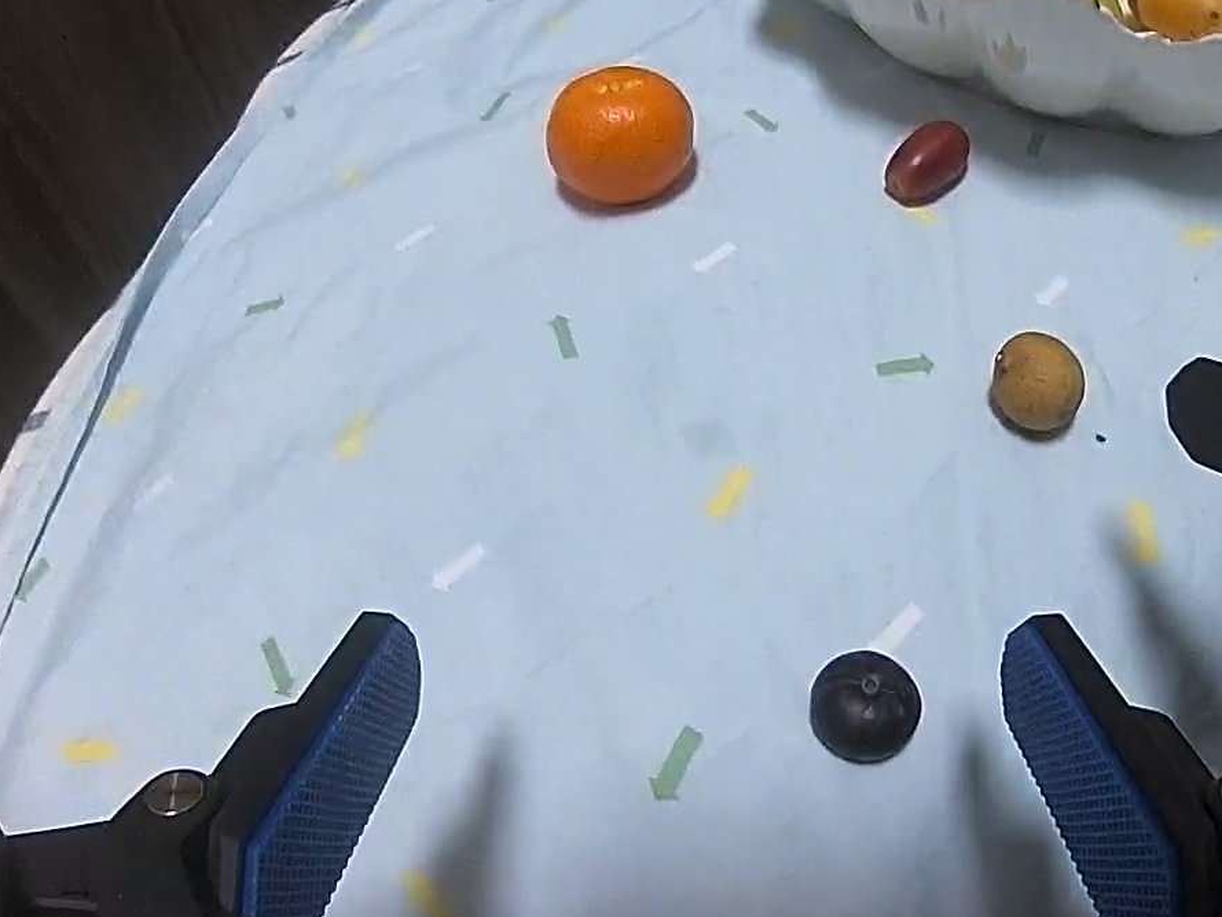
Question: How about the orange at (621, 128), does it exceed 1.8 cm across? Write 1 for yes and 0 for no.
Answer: 1

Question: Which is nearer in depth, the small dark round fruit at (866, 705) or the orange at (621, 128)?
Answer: the small dark round fruit

